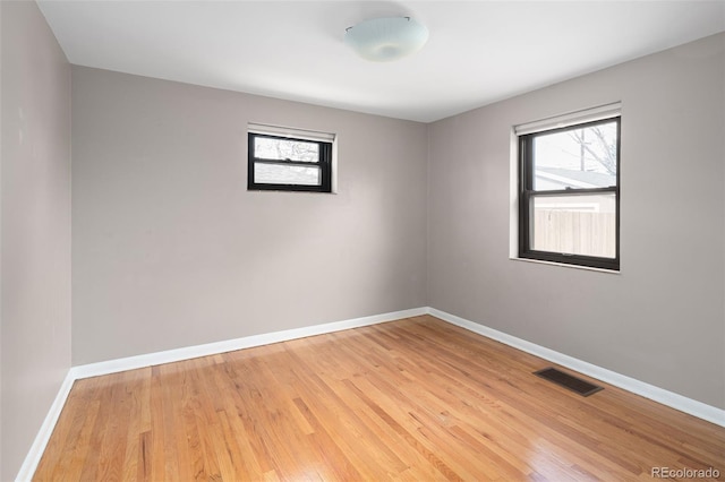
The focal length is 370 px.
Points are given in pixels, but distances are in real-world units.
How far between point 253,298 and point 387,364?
4.83 ft

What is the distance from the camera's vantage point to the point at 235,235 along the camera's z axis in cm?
359

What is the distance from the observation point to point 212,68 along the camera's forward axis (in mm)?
3006

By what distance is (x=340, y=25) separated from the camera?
2.33 m

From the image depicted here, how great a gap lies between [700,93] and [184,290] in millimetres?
4180

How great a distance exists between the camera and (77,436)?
222 centimetres

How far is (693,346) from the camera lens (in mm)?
2502

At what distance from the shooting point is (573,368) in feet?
10.4

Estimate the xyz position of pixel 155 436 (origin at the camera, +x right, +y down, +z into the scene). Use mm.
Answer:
(-1233, 1166, 2230)

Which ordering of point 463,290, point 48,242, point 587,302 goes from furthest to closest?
point 463,290, point 587,302, point 48,242

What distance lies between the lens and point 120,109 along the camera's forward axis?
3.09 metres

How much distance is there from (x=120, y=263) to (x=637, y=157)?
13.6 ft

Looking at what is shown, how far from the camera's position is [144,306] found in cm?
323

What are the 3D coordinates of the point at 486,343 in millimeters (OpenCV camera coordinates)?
(1265, 1045, 3812)

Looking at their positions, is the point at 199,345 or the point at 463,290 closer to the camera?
the point at 199,345

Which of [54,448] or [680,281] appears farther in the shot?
[680,281]

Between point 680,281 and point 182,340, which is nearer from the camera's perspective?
point 680,281

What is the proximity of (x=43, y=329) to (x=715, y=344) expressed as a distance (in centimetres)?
419

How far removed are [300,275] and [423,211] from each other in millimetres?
1827

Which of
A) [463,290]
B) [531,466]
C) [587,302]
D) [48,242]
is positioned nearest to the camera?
[531,466]

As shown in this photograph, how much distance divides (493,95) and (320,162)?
6.27ft

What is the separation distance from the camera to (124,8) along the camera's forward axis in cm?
217

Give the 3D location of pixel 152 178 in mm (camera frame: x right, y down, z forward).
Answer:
(-1813, -543, 3227)
